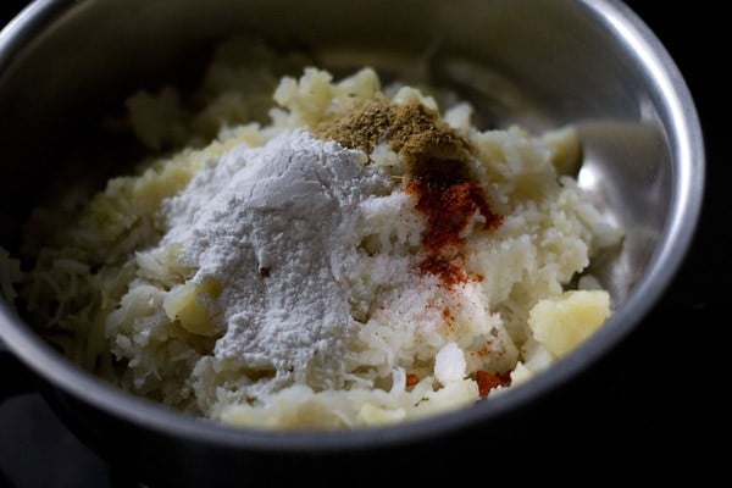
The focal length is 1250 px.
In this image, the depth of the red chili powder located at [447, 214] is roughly 30.9cm.
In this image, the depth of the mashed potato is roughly 30.5cm.
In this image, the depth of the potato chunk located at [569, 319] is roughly 28.7cm.
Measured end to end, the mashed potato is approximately 15.2cm.
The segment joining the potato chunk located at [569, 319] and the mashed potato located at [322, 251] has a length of 6.2cm.
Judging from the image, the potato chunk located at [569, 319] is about 1.9cm long.
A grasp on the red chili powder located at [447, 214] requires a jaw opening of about 2.0cm.
